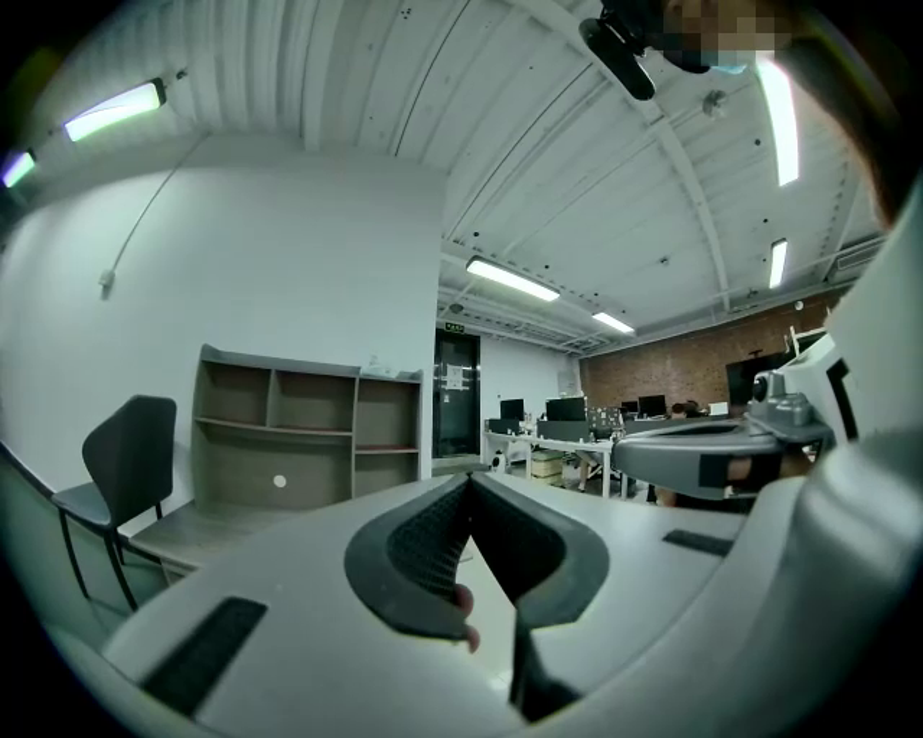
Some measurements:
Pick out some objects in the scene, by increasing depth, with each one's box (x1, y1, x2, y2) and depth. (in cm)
1. ceiling light: [467, 257, 560, 301]; 188.9 cm
2. black computer monitor: [547, 398, 587, 421]; 248.0 cm
3. black computer monitor: [639, 395, 666, 417]; 336.3 cm
4. black computer monitor: [500, 399, 525, 421]; 348.9 cm
5. white office desk: [482, 431, 613, 499]; 389.2 cm
6. black door: [433, 330, 480, 458]; 407.6 cm

